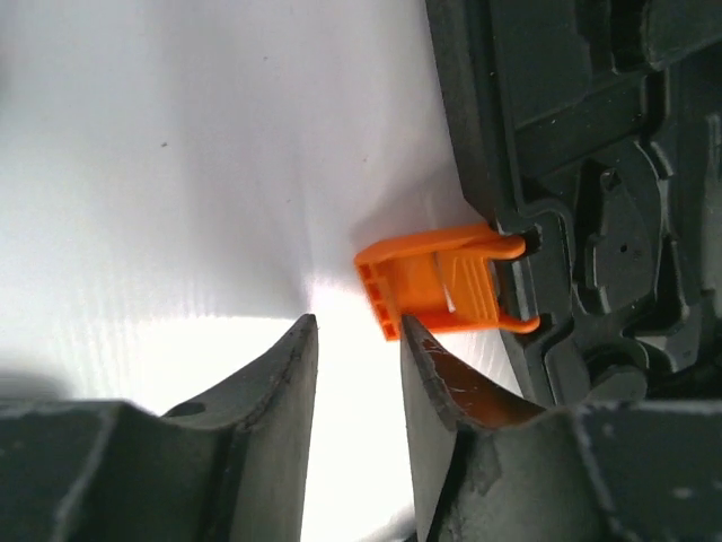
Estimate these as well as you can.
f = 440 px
(1) What's the distance to the spot at pixel x=467, y=320 from the camera position in mm? Number only.
Solution: 145
(2) Between the spot at pixel x=631, y=290 and the orange latch at x=434, y=277, how far is it in mm? Number only.
Solution: 71
(3) Estimate, in the real 3D scene, the distance from the spot at pixel x=359, y=339 to the spot at pixel x=637, y=226. In mm, please. Number only.
Solution: 102
(4) I'd like the distance from the camera to the orange latch at x=434, y=277. In mm, please. Number only.
Solution: 149
(5) which one is more distant the spot at pixel x=631, y=290 or the spot at pixel x=96, y=238
Solution: spot at pixel x=631, y=290
